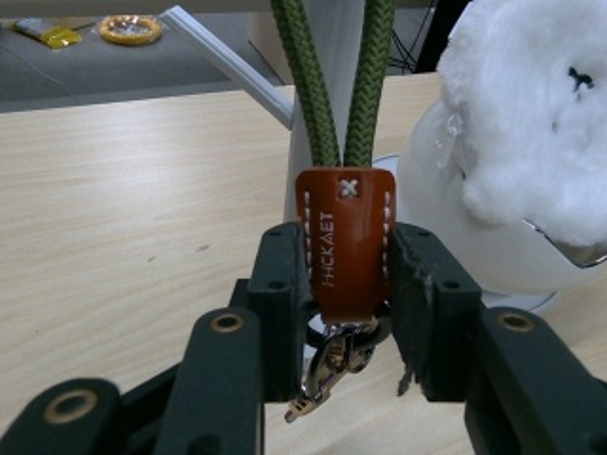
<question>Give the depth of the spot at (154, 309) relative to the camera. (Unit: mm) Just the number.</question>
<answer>239</answer>
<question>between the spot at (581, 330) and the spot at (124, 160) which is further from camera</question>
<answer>spot at (124, 160)</answer>
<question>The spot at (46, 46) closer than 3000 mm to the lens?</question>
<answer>yes</answer>
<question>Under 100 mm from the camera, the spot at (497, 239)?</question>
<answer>no</answer>
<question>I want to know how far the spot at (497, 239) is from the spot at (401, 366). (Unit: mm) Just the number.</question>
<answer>89</answer>
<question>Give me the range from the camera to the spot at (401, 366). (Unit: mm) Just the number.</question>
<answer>230</answer>
